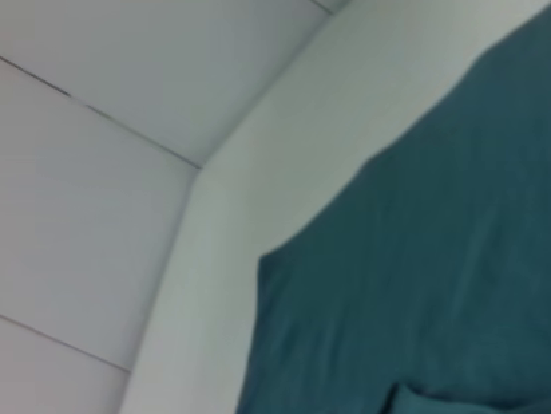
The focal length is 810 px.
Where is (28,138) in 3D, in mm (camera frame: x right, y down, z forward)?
(-360, -100, 1202)

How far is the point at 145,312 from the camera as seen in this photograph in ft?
3.82

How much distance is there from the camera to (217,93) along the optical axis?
120.9cm

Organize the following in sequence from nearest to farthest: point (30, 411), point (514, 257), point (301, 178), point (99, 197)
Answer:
1. point (514, 257)
2. point (301, 178)
3. point (30, 411)
4. point (99, 197)

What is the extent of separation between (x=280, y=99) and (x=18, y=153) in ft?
1.27

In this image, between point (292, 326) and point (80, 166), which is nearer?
point (292, 326)

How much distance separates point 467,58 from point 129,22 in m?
0.61

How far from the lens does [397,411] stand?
1.588ft

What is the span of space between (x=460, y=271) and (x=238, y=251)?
462 mm

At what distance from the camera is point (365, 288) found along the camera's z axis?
23.79 inches

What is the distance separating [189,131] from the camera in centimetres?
128.0

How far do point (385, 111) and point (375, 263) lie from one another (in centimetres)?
18.9

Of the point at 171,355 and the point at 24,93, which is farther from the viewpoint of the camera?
the point at 24,93

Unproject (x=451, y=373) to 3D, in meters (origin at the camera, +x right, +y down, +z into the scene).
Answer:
(0.100, 0.094, 0.459)

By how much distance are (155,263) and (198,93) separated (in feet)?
0.86

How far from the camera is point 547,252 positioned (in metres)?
0.43

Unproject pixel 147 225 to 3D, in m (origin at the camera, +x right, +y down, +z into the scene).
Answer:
(-0.195, 0.029, 1.242)

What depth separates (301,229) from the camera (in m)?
0.79

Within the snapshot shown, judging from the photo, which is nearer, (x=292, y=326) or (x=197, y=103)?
(x=292, y=326)

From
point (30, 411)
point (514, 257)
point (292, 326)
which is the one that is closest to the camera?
point (514, 257)

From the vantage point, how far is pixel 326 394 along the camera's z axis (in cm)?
57.7

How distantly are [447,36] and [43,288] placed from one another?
0.67 meters

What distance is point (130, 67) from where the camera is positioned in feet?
3.90
